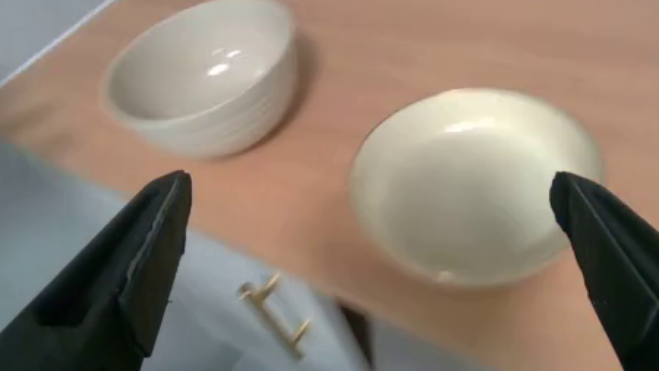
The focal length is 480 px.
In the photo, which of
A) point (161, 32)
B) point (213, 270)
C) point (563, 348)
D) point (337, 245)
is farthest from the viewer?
point (213, 270)

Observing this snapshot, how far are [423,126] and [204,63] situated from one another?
0.203m

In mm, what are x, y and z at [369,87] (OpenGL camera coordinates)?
(34, 83, -410)

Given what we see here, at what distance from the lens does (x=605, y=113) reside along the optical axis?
0.332 m

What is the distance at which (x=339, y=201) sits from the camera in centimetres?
32.8

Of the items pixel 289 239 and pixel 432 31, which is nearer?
pixel 289 239

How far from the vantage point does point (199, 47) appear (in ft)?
1.352

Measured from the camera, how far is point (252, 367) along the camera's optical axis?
3.640ft

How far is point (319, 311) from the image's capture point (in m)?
0.423

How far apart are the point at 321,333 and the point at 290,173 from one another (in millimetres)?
195

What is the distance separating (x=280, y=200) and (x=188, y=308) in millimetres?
652

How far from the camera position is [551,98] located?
1.160ft

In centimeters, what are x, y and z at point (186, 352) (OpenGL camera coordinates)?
(-28.3, -33.1, -94.8)

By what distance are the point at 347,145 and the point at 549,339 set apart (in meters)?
0.193

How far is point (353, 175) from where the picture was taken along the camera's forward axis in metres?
0.311

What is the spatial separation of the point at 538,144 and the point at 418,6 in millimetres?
233

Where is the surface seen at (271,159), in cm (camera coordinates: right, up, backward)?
(-4.5, 2.0, -37.2)

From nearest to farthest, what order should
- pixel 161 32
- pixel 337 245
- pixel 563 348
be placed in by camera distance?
1. pixel 563 348
2. pixel 337 245
3. pixel 161 32

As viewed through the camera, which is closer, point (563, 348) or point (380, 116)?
point (563, 348)

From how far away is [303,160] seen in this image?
1.191 ft

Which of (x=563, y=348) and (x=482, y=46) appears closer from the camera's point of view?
(x=563, y=348)

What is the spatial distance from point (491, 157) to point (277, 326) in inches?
9.37

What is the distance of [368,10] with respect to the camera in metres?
0.499
